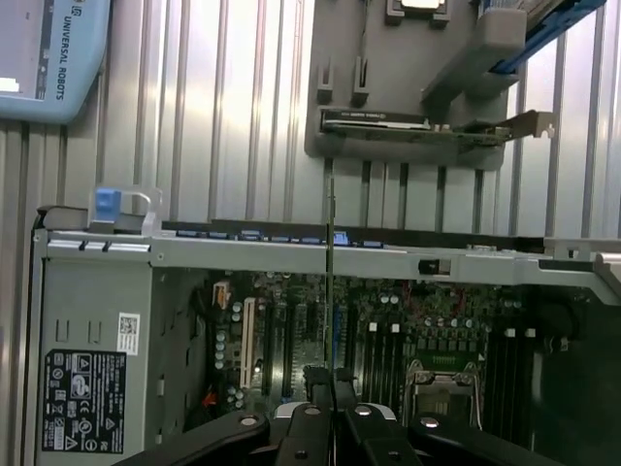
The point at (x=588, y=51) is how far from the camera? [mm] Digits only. 404
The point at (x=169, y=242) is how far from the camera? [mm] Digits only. 230
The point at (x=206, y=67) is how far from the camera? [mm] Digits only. 395
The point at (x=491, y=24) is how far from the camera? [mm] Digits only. 256
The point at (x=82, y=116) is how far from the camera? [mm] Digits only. 392
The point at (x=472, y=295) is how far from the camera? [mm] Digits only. 385
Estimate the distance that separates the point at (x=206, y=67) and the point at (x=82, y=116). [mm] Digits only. 138
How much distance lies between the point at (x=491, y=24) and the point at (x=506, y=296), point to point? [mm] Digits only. 253
